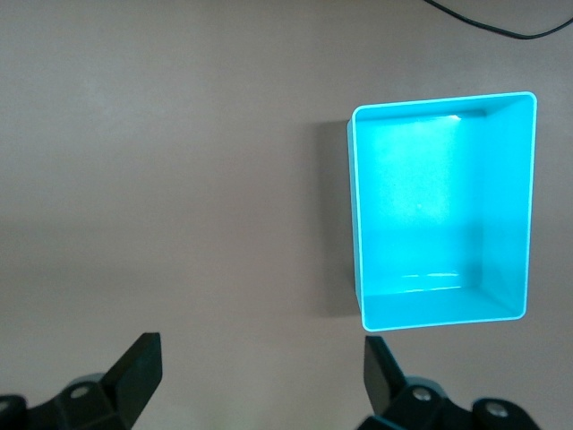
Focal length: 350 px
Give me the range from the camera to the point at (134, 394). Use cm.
12.4 cm
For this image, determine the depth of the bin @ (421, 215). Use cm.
57.3 cm
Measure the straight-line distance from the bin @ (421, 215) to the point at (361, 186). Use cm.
11.2 cm
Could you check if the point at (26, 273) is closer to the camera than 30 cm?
nope
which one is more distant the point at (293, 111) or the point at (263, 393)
the point at (263, 393)
